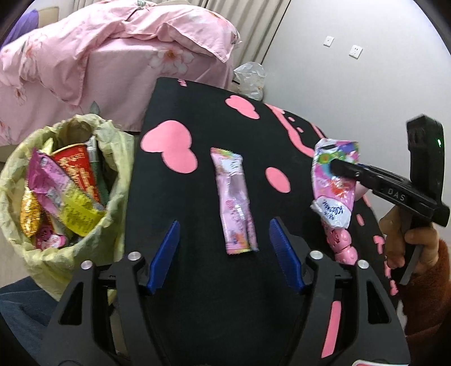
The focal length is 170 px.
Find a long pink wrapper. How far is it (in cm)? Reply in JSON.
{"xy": [235, 202], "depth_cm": 16.3}
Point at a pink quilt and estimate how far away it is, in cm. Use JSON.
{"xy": [112, 51], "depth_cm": 26.7}
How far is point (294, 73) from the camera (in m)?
1.216
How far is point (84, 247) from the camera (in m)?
0.108
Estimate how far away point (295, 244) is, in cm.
8.3
